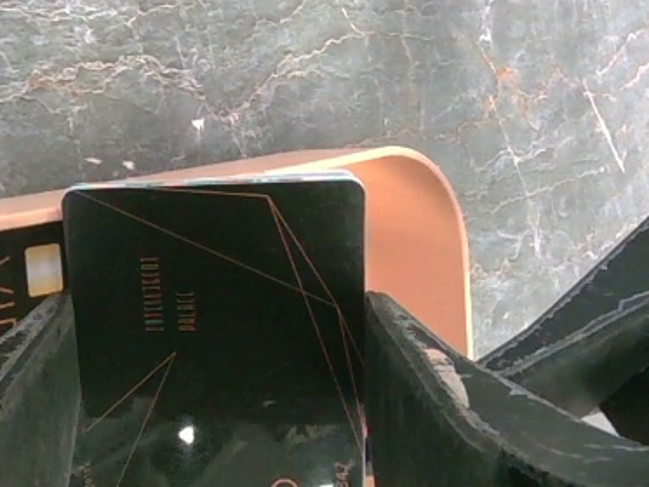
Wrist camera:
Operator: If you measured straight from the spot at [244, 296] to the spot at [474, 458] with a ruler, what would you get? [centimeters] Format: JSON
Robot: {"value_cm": 6.4}
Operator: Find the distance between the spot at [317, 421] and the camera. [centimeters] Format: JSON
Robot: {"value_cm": 14.5}
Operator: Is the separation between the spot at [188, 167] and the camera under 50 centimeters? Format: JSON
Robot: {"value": true}
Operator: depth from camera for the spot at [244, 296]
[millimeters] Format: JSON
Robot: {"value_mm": 137}
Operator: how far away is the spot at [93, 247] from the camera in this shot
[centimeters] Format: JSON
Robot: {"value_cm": 13.2}
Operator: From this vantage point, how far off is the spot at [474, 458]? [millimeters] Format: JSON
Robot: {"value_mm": 82}
